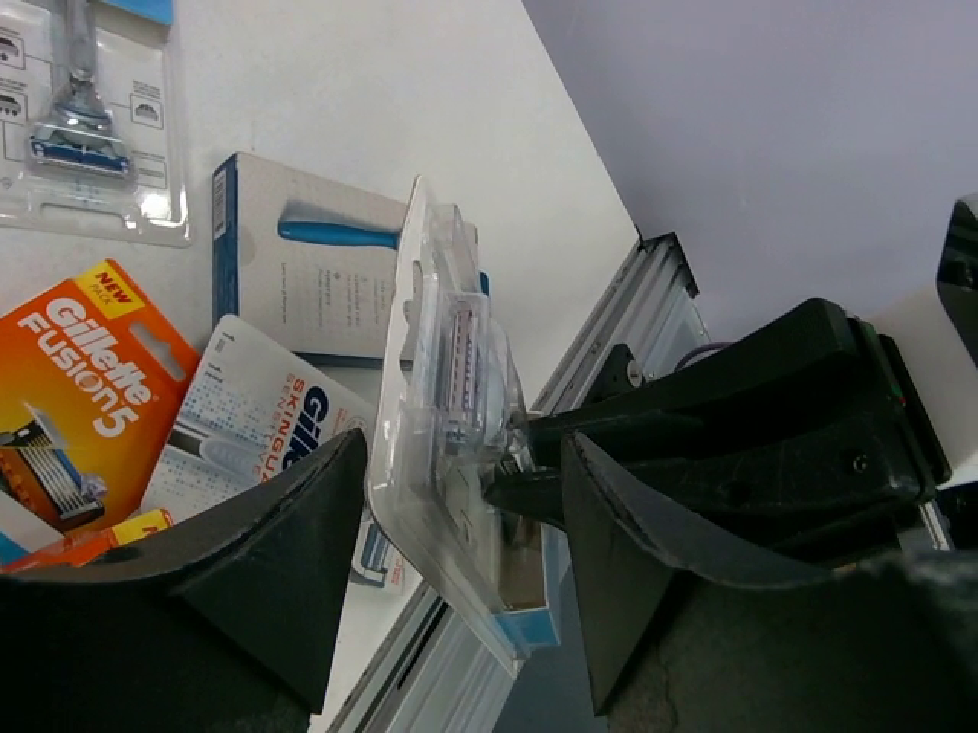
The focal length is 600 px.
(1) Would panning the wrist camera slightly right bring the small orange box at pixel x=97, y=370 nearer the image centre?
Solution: no
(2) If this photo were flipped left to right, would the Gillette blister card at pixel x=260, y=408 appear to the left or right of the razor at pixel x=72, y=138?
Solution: left
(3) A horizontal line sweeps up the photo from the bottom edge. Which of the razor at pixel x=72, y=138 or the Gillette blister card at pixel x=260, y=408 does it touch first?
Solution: the Gillette blister card
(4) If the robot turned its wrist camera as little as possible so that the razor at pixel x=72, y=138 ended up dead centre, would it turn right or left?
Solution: left
